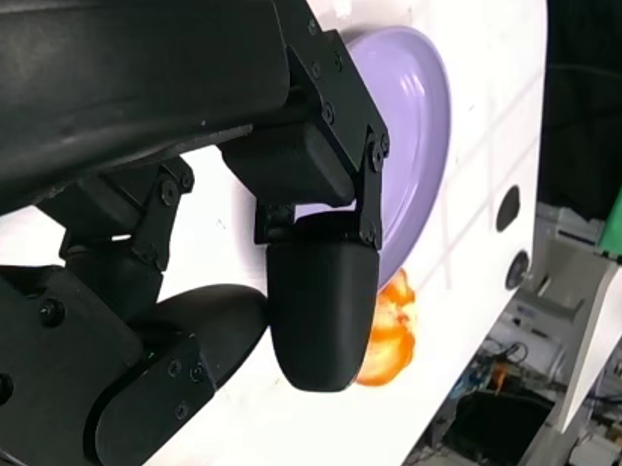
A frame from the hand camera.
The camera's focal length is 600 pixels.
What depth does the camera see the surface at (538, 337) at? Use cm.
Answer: I'd say 268.3 centimeters.
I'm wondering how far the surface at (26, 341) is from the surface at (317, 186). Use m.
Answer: Around 0.066 meters, point to point.
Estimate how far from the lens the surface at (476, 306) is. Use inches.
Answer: Its depth is about 30.1 inches.
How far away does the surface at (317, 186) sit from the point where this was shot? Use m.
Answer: 0.127 meters from the camera.
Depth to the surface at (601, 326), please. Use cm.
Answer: Maybe 130.5 centimeters.
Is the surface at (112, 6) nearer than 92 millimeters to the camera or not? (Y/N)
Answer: Y
